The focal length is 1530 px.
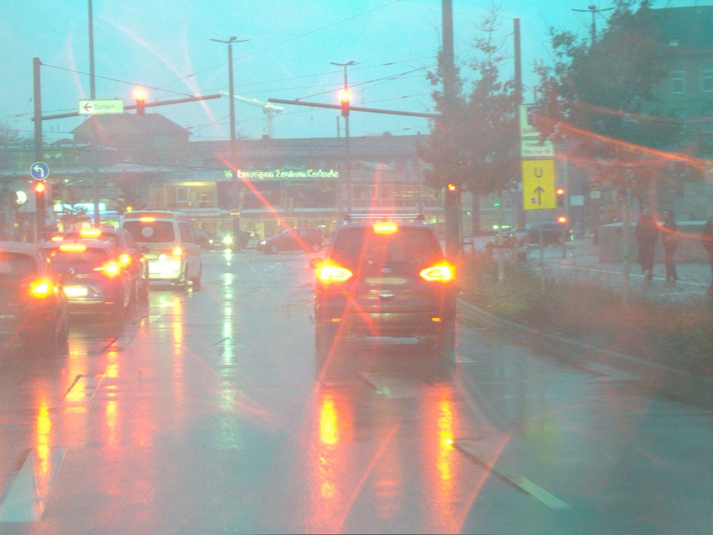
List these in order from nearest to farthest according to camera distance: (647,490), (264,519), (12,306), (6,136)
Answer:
(264,519) → (12,306) → (647,490) → (6,136)

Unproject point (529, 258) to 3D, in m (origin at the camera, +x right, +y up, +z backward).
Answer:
(3.04, 0.15, -26.88)

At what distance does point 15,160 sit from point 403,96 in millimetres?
26655

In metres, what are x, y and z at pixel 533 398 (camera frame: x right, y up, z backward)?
(3.10, -2.28, -26.79)

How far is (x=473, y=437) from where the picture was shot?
26.9 m

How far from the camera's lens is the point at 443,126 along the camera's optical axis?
26.9 meters

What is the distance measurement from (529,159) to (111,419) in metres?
27.8

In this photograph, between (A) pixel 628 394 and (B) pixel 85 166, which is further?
(B) pixel 85 166

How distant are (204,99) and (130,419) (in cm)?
1097

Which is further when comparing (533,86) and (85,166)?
(85,166)

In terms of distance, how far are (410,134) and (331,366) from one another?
352 inches

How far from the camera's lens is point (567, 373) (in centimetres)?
2675

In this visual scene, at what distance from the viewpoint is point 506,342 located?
2691 cm

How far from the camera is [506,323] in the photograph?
26.9 m

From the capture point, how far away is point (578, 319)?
26740mm

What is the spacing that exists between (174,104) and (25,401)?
3307cm

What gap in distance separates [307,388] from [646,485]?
9.51 meters

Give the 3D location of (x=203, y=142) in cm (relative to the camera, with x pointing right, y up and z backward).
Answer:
(-515, 418, -5145)

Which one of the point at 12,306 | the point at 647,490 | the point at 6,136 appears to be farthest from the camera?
the point at 6,136

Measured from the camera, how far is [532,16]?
2657 centimetres

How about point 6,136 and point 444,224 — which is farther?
point 6,136

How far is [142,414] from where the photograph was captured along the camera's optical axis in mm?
51429

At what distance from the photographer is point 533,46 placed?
26.6m
